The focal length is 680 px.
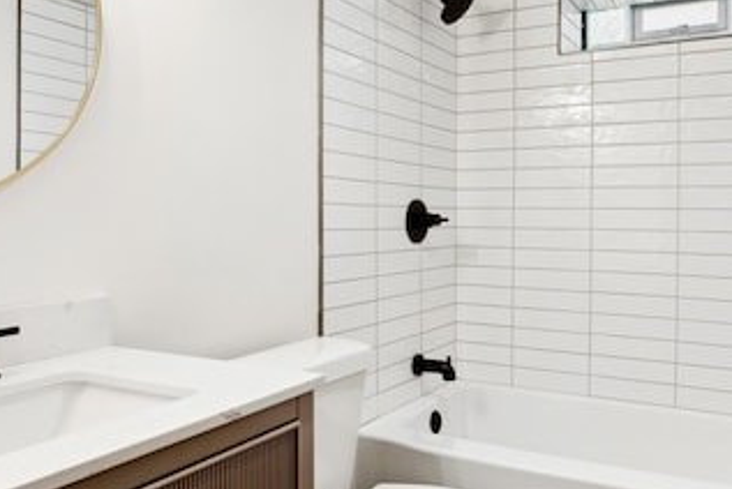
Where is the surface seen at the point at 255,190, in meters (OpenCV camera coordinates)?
(-0.31, -0.16, 2.00)

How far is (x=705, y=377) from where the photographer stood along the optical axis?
102 inches

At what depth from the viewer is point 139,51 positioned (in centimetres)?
164

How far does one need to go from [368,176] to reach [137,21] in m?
1.05

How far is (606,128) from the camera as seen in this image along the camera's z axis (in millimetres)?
2749

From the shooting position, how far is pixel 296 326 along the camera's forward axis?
215cm

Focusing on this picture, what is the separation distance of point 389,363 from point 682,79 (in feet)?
5.22

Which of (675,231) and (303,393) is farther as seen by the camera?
(675,231)

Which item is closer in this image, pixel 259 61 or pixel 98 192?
pixel 98 192

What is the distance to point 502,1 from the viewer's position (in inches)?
118

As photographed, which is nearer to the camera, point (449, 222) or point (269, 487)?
point (269, 487)

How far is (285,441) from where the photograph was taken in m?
1.18

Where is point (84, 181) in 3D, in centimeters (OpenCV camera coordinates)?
(-61, -14, 153)

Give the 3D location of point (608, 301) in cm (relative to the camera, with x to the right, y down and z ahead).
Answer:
(101, 23, 278)

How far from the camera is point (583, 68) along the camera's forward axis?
2792 millimetres

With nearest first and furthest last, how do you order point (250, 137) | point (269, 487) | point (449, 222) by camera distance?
point (269, 487) → point (250, 137) → point (449, 222)

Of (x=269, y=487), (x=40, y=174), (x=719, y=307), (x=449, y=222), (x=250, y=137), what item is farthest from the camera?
(x=449, y=222)

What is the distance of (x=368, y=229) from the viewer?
2.50 metres

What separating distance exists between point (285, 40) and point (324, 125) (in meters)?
0.31

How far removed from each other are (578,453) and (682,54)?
1.66 meters

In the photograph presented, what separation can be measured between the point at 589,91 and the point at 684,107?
15.1 inches

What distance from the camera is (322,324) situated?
2.26m

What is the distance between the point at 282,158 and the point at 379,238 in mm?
609
